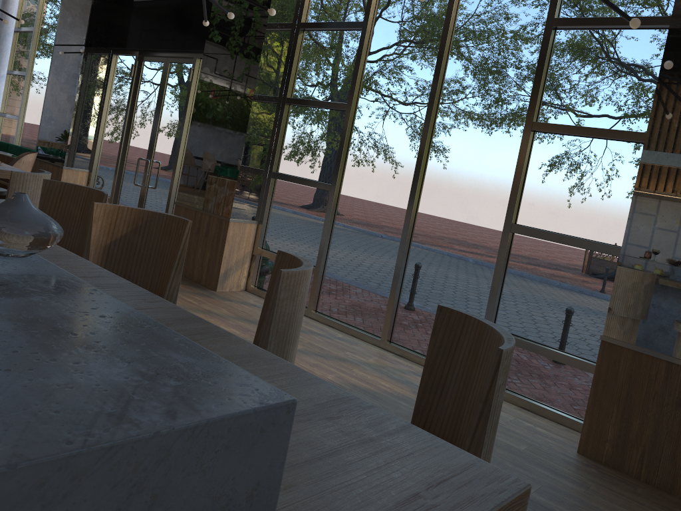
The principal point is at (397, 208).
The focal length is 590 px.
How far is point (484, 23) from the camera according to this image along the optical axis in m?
5.02

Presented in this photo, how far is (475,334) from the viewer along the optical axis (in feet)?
5.82

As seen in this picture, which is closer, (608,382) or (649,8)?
(608,382)

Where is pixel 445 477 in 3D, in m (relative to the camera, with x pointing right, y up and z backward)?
(0.07, -0.40, -0.89)

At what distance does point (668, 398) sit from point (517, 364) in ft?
4.14

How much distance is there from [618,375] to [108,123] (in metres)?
7.96

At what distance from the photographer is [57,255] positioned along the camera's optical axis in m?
1.81

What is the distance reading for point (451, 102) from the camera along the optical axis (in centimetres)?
516

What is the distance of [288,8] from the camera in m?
6.25

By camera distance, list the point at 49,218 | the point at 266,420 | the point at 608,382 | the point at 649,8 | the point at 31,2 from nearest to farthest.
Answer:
the point at 266,420 < the point at 49,218 < the point at 608,382 < the point at 649,8 < the point at 31,2

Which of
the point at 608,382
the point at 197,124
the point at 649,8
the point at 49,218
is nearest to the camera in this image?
the point at 49,218

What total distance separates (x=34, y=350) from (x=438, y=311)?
4.37ft

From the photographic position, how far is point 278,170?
6.42 meters

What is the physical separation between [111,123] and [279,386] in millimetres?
8752

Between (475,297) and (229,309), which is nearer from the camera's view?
(475,297)

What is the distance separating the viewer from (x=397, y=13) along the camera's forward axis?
5.61 meters

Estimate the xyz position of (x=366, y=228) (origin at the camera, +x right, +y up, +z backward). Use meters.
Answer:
(-0.29, -0.19, -5.61)

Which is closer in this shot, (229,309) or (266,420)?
(266,420)

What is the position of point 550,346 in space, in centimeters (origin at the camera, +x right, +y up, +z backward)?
(115, -104, -443)

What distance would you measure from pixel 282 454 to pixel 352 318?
500cm

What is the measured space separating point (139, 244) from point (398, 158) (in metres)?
3.00

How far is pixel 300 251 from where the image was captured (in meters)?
6.11

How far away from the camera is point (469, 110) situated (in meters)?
5.04
